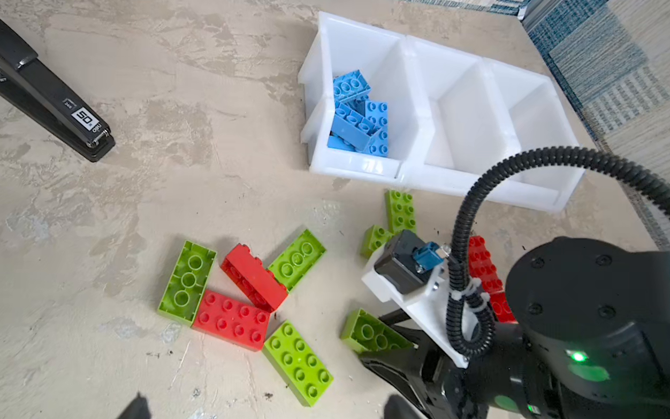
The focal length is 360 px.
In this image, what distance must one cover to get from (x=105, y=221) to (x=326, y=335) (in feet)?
0.775

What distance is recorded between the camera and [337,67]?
49.7 centimetres

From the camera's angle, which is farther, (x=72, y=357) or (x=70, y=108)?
(x=70, y=108)

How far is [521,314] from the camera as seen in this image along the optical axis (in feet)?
0.704

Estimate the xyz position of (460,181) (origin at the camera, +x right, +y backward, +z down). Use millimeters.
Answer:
(146, -474, -32)

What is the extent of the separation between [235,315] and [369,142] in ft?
0.726

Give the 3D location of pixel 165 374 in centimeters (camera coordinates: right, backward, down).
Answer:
(-14.3, -28.2, 13.0)

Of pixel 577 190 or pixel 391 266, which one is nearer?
pixel 391 266

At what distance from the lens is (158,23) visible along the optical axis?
0.421 m

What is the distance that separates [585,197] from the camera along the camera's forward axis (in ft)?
2.129

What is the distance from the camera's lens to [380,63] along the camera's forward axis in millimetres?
504

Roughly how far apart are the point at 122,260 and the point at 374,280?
22.1 cm

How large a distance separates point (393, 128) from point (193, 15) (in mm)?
296

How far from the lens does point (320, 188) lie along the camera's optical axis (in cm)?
42.8

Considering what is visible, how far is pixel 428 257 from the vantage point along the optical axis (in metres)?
0.278

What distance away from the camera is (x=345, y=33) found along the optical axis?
0.454 m

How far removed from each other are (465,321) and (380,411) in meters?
0.139

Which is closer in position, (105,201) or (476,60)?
(105,201)

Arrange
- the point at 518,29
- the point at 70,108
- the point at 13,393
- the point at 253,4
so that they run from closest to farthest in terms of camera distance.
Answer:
the point at 13,393, the point at 70,108, the point at 253,4, the point at 518,29

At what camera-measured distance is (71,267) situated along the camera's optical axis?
27.8 cm

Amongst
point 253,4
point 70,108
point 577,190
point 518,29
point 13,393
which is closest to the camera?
point 13,393

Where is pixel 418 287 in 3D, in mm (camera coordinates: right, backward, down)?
(56, -274, 52)

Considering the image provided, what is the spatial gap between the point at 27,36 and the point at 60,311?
0.953 feet
